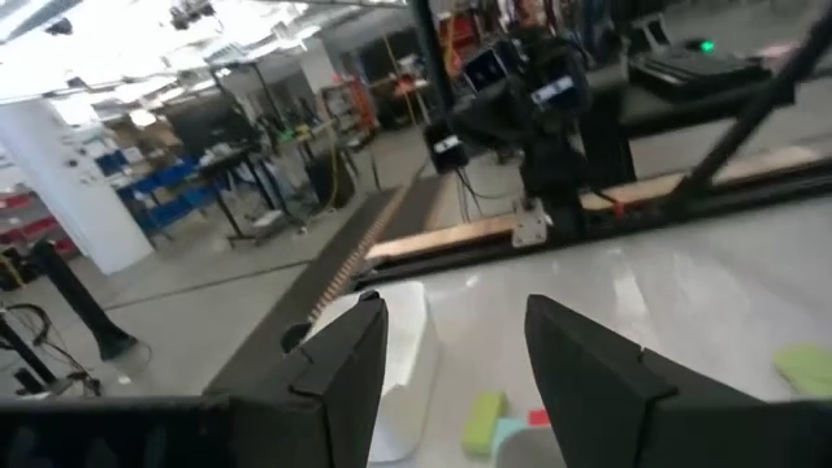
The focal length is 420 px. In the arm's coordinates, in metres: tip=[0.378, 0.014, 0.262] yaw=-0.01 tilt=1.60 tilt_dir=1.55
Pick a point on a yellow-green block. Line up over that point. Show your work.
Yellow-green block: at (489, 403)
Where the gripper would land: below the picture
Gap right in the picture ≈ -0.018 m
Gap up in the picture ≈ 0.235 m
Picture right, in the arm's axes = (cos(yaw), sin(yaw)) = (cos(-0.01), sin(-0.01)) = (1.000, -0.010)
Picture up, in the arm's axes = (-sin(yaw), cos(yaw)) = (0.010, 1.000)
Move = gap right × picture right + gap up × picture up = -0.018 × (1.000, -0.010) + 0.235 × (0.010, 1.000) = (-0.016, 0.235) m
Target = tip + move = (0.378, 0.014) + (-0.016, 0.235) = (0.362, 0.249) m
Distance to move = √((-0.016)² + 0.235²) = 0.236 m
Lined up before the move (within 0.02 m)? 0.236 ≥ 0.02, so no
